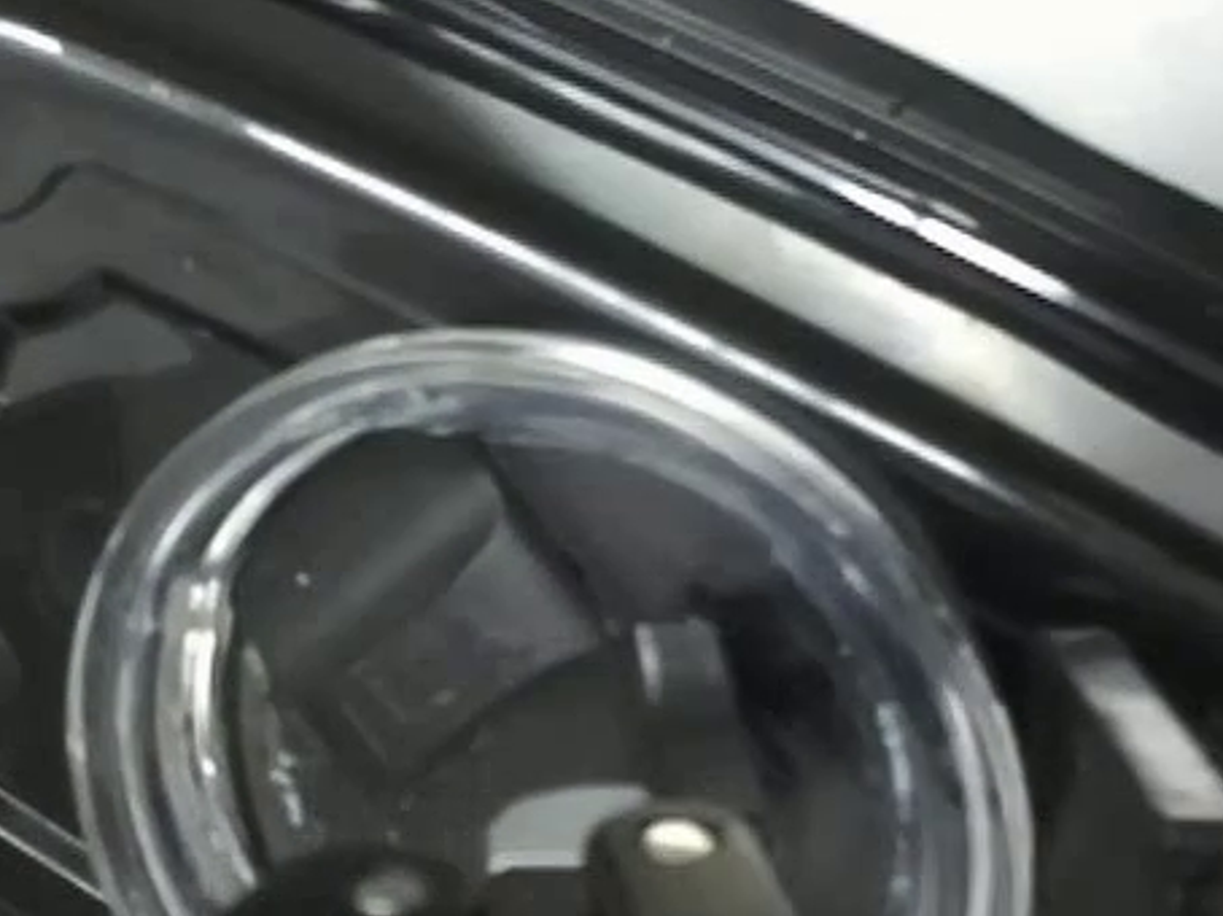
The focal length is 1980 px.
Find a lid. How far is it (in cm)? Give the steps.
Location: (502, 596)
Edge pixels: (85, 603), (1017, 759)
Span in pixels = √((1017 − 85)² + (759 − 603)²) = 945 px
Physical span ≈ 9.3 cm
Distance from the camera = focal length × physical span ÷ span in pixels = 1980 × 9.3 ÷ 945 = 19.5 cm
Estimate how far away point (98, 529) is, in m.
0.208
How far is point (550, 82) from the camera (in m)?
0.205
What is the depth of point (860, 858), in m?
0.181
